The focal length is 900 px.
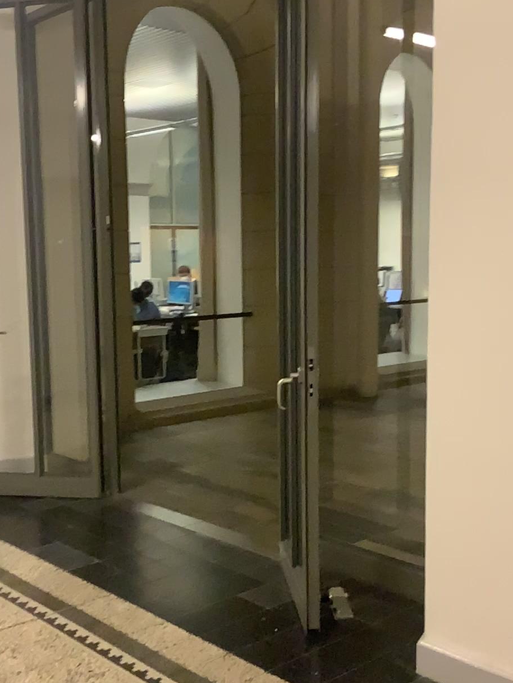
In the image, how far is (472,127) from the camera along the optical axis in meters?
3.00

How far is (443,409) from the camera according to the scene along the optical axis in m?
3.18

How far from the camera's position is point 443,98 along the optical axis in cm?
308

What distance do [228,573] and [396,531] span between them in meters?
0.86

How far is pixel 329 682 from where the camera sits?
3159mm

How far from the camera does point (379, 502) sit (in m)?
4.77

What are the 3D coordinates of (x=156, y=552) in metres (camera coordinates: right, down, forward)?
(-0.51, 1.07, 4.52)

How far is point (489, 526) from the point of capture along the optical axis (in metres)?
3.07

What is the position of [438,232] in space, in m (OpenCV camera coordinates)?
(0.63, -0.37, 3.13)

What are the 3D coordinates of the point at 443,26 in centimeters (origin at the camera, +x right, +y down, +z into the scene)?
(63, -106, 308)

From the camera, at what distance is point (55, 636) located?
3.53 metres

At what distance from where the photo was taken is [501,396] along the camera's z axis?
2.99m

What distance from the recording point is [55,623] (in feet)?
12.0
